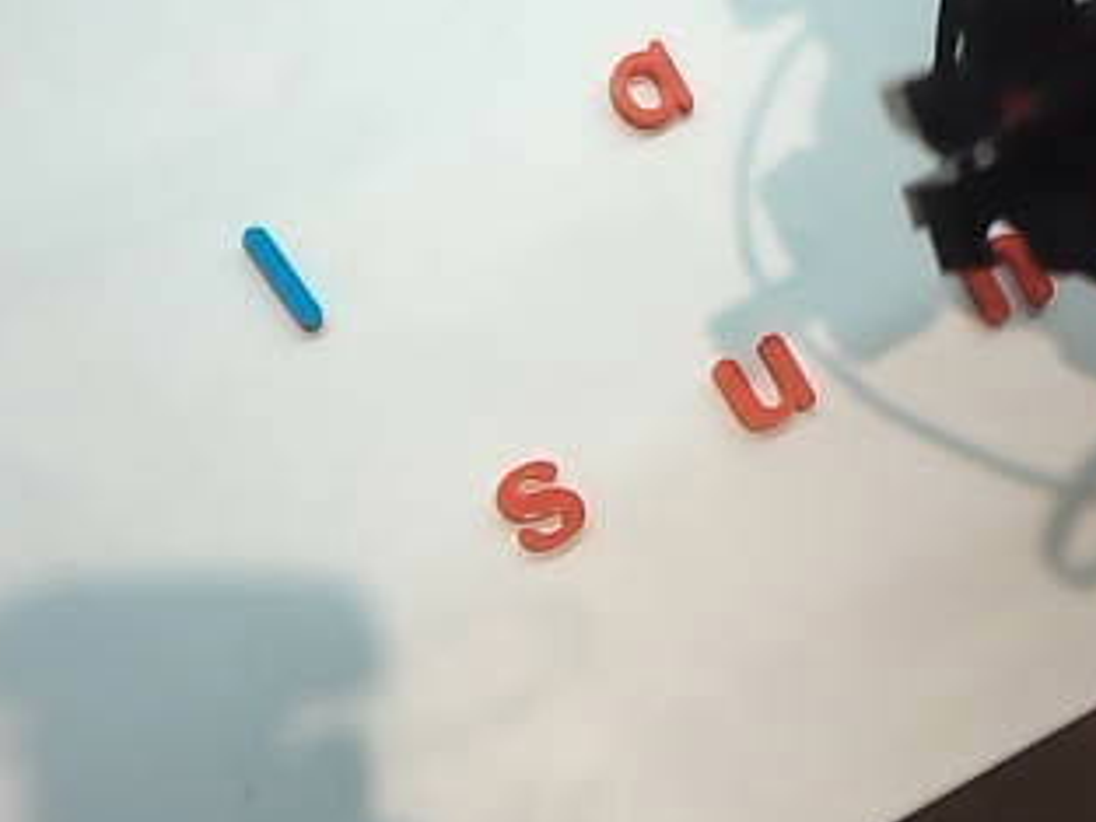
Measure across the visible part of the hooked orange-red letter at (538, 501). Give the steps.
Actual size ≈ 2.4 cm
Endpoints: (516, 466), (564, 543)
Size in pixels = √((564 − 516)² + (543 − 466)²) = 91 px
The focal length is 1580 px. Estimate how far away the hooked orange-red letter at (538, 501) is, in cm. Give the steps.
Depth = focal length × actual size ÷ size in pixels = 1580 × 2.4 ÷ 91 = 41.7 cm
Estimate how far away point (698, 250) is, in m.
0.45
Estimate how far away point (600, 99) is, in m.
0.45
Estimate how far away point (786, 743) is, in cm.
41.5
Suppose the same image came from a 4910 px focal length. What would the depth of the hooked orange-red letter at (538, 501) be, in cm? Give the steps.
Depth = focal length × actual size ÷ size in pixels = 4910 × 2.4 ÷ 91 = 129.5 cm
